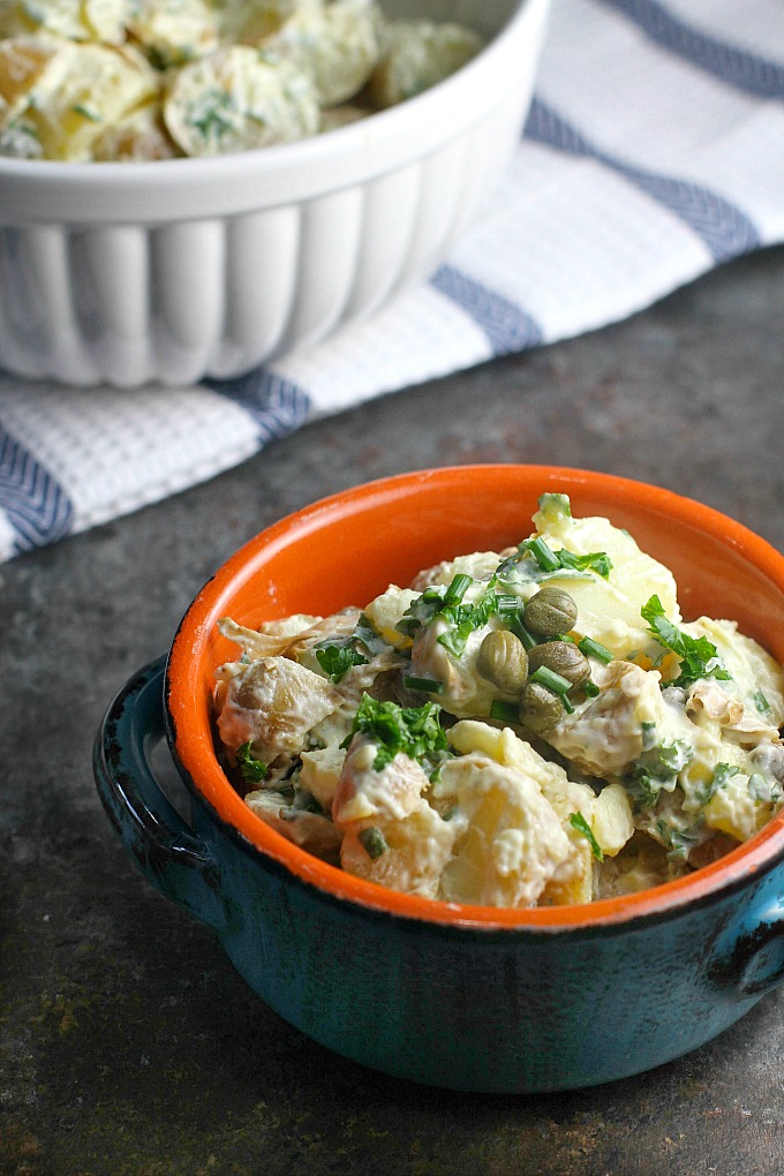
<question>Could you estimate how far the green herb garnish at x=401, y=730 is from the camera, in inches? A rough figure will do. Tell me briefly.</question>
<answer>The z-distance from the camera to the green herb garnish at x=401, y=730 is 13 inches.</answer>
